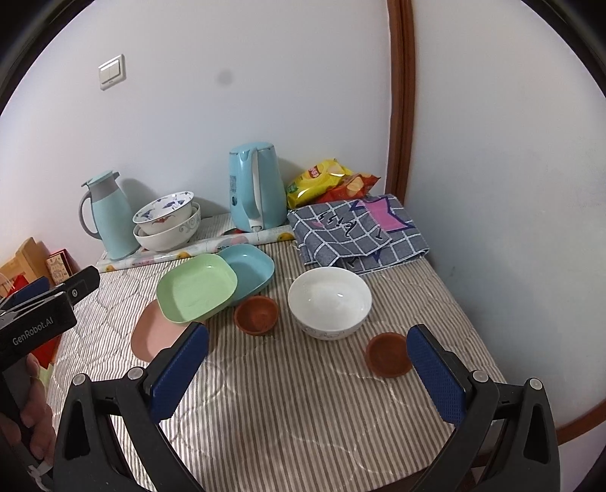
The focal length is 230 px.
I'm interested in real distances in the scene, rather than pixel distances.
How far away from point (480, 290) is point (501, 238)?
13.9 centimetres

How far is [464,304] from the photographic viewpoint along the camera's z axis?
488 mm

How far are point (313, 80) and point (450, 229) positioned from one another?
52.8 centimetres

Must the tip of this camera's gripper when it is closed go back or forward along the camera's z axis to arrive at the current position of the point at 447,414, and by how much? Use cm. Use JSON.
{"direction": "back", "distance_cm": 6.7}

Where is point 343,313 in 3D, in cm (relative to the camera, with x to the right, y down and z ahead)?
(5.5, 8.7, 35.2)

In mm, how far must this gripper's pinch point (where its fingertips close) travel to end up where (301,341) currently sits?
229

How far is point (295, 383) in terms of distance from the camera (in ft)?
0.941

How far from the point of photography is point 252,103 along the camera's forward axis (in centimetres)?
49.3

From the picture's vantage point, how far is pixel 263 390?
0.907ft

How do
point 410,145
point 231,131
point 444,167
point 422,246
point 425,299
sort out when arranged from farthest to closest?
1. point 410,145
2. point 231,131
3. point 444,167
4. point 422,246
5. point 425,299

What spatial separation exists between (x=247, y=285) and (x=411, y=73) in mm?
686

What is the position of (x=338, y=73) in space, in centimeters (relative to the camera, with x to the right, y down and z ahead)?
(8.3, -49.6, 47.9)

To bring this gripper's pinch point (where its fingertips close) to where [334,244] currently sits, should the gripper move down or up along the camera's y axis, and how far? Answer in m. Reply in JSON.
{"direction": "up", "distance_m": 0.061}

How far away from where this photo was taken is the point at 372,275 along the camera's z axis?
1.451ft

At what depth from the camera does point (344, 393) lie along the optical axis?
0.273 meters

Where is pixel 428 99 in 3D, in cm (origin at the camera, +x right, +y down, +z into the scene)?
(31.5, -41.4, 44.3)

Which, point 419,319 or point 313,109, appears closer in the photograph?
point 419,319

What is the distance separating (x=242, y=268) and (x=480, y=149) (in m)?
0.559

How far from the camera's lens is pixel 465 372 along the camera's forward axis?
0.066 m

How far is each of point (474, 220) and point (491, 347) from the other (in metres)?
0.298

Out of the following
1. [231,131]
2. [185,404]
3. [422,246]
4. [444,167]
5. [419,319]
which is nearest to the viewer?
[185,404]

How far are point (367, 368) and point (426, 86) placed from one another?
0.663 meters

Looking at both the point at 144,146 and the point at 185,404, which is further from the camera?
the point at 144,146

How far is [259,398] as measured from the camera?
268 millimetres

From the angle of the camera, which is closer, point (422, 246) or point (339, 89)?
point (422, 246)

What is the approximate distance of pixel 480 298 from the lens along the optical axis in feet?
1.408

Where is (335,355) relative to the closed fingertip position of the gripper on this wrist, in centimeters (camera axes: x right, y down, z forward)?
(3.9, 10.7, 18.9)
